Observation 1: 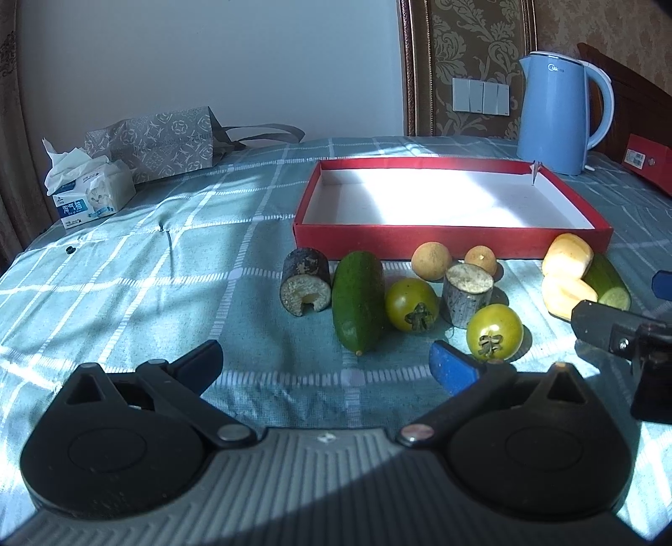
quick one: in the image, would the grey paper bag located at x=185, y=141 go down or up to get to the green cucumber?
down

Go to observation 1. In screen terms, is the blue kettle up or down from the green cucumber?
up

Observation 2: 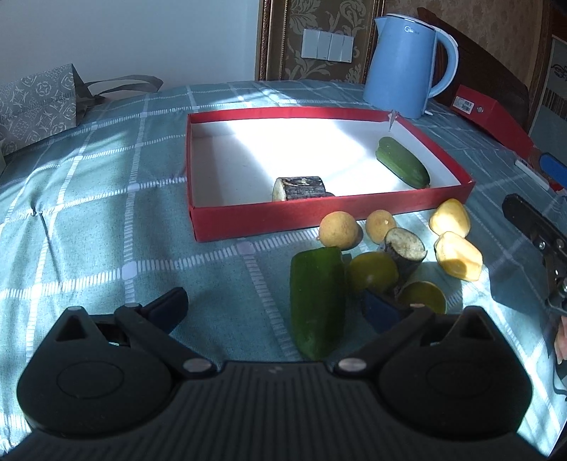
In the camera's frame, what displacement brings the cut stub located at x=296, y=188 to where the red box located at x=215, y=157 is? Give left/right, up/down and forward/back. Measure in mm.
left 81, up 46, forward 84

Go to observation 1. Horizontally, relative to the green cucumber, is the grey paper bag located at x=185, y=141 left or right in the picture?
left

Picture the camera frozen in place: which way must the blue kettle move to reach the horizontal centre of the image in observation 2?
left

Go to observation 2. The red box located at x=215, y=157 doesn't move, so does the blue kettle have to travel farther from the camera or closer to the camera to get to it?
closer

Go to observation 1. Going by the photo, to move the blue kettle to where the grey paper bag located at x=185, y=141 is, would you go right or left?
left

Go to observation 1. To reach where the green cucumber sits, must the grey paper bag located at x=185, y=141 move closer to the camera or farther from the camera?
closer

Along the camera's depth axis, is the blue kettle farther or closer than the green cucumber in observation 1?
farther

